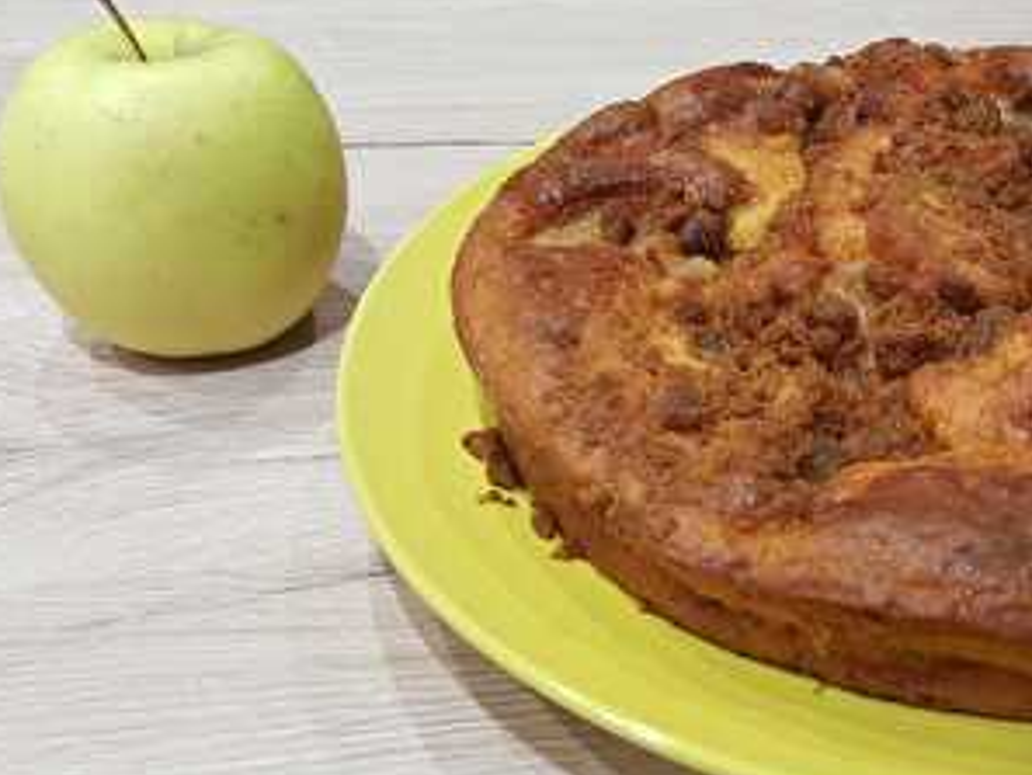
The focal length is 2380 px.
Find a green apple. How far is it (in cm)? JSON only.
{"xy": [172, 185], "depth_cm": 53.0}
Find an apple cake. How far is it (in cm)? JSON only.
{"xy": [985, 356], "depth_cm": 51.1}
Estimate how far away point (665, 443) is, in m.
0.473
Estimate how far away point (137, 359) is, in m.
0.565
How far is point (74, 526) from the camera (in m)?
0.511
